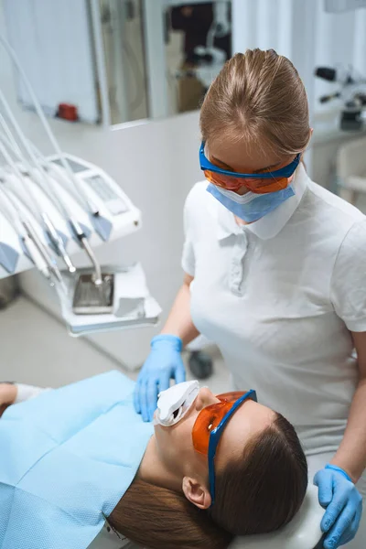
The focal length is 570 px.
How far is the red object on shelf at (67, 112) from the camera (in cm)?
193.9
